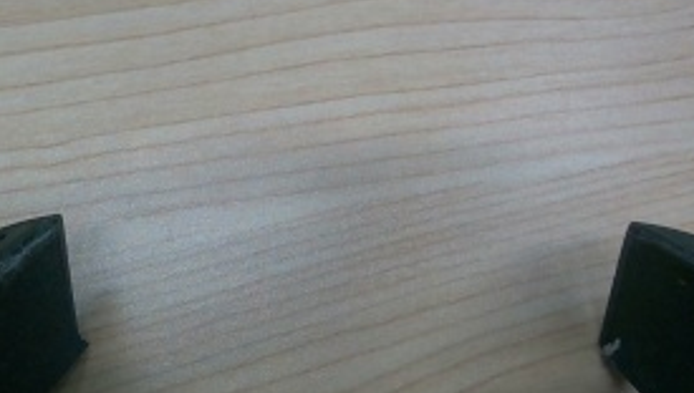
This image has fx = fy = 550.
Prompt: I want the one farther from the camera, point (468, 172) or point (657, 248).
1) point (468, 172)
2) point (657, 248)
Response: 1

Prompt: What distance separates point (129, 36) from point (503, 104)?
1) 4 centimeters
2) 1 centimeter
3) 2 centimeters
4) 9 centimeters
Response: 4

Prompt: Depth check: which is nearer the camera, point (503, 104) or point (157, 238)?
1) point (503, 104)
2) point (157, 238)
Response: 2

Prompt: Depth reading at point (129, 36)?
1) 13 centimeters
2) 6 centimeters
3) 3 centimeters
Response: 1

